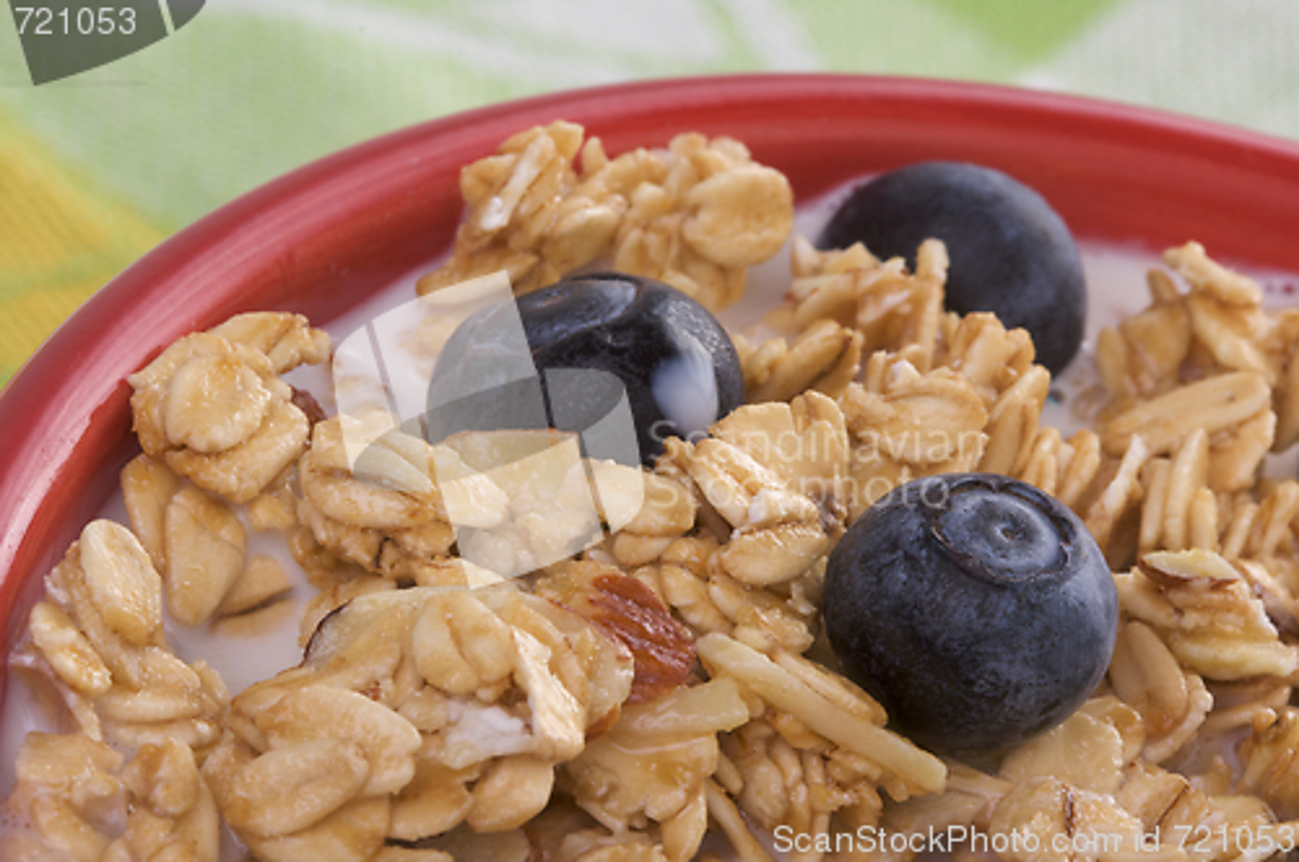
length of the blueberry at (591, 338) (inches):
0.6
measured distance the blueberry at (591, 338) to the granola cluster at (619, 214) (inches):
0.6
